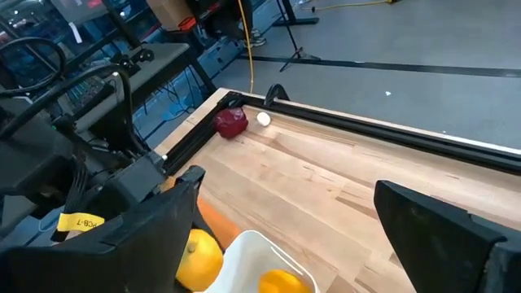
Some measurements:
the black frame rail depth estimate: 14.1 inches
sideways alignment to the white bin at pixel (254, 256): Left by 1.1 inches
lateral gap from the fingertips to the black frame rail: Right by 12.0 inches
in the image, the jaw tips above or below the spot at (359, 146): Below
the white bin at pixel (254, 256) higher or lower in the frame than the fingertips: Lower
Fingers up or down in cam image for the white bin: Down
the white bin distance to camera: 14.8 inches
